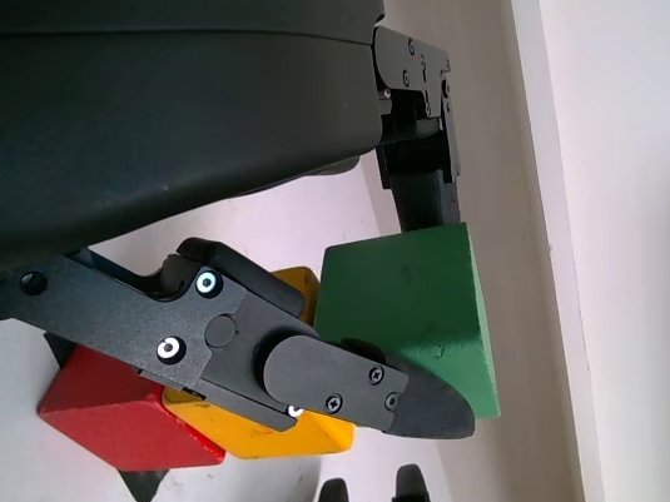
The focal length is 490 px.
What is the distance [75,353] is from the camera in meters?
0.168

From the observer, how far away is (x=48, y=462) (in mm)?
153

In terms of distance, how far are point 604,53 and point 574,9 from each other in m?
0.053

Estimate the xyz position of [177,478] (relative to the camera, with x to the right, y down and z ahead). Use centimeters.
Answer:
(-6.8, 9.8, 20.9)

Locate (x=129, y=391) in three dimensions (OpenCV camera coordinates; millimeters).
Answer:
(-62, 42, 147)

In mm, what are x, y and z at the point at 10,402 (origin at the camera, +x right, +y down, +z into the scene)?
(-97, 45, 146)

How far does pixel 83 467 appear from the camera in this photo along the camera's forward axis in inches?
6.51

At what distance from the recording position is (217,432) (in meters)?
0.154

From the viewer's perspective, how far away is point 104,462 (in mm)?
174

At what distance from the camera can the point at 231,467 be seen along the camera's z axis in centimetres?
24.7

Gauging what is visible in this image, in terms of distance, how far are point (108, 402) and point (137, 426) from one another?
0.042 feet

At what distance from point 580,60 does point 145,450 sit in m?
0.524

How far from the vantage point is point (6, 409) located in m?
0.144

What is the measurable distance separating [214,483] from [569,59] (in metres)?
0.501

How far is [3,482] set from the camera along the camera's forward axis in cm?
13.8

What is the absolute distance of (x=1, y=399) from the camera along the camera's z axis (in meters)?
0.143
